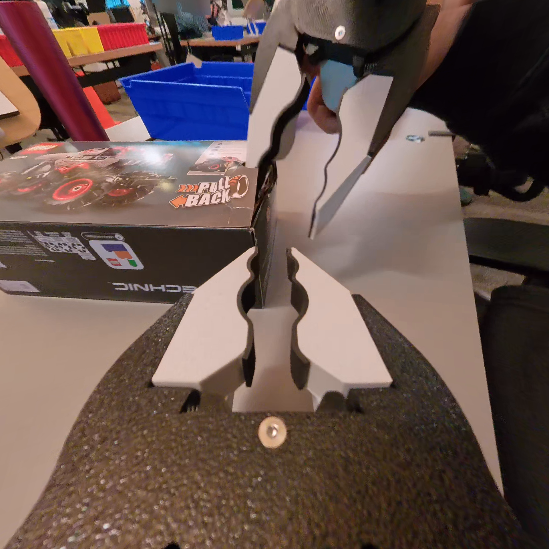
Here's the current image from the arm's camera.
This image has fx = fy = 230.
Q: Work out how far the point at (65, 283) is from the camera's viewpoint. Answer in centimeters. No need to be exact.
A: 20 cm
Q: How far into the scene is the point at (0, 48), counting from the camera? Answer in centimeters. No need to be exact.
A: 108 cm
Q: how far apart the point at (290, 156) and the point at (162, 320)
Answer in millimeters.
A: 414 mm
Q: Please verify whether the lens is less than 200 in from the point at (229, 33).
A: Yes
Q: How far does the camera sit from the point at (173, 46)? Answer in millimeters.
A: 2875 mm
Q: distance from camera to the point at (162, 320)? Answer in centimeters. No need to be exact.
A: 8 cm
